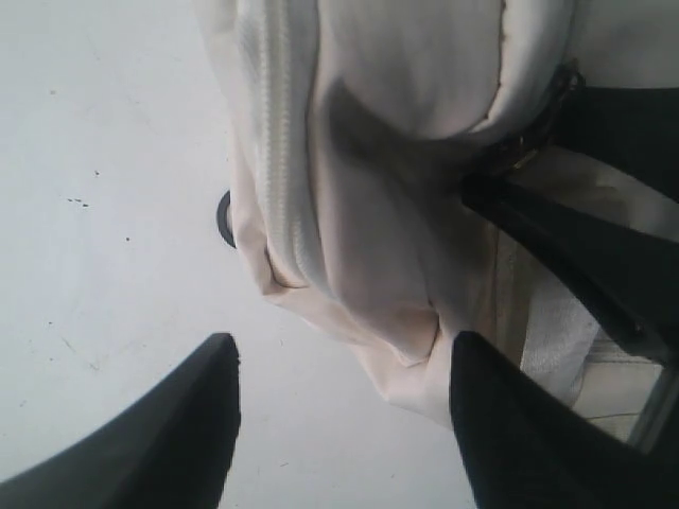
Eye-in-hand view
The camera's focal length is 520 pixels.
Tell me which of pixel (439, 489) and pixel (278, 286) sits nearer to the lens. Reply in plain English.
The nearer one is pixel (278, 286).
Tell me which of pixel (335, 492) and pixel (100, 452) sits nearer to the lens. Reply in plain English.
The nearer one is pixel (100, 452).
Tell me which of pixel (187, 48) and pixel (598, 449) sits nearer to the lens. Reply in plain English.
The nearer one is pixel (598, 449).
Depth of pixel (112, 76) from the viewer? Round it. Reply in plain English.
Its depth is about 0.25 meters.
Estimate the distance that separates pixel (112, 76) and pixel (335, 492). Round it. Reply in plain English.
I get 0.24 meters.
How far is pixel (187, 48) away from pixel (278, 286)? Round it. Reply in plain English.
I get 0.12 meters.
